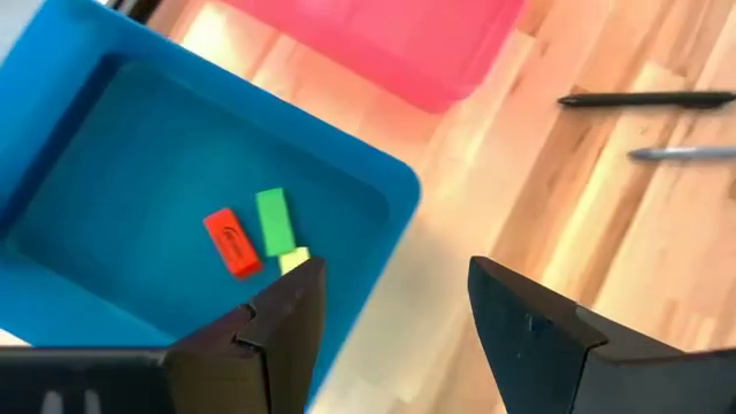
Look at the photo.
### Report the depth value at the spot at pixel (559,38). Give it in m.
0.300 m

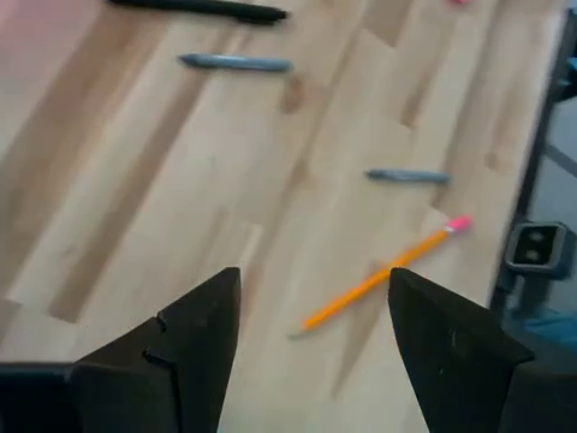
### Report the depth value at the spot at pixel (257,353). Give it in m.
0.287 m

